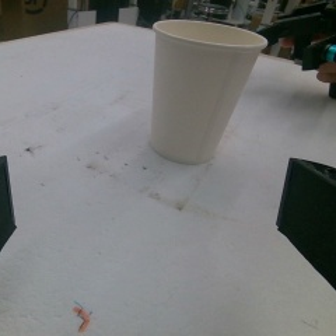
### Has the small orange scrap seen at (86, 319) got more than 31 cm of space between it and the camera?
nope

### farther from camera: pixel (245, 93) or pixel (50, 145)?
The more distant is pixel (245, 93).

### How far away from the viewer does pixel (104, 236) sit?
The camera is 16.6 cm from pixel (104, 236).

